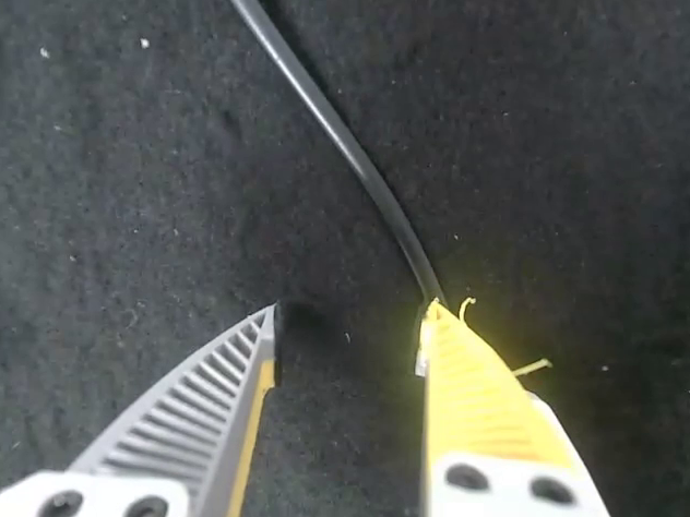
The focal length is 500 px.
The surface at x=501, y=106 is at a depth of 0.12 meters.
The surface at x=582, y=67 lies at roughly 0.12 meters from the camera.
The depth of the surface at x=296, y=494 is 0.13 meters.
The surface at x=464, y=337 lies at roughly 0.11 meters from the camera.
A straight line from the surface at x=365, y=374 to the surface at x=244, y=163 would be 0.06 meters long.
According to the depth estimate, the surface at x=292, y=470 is 0.13 meters from the camera.
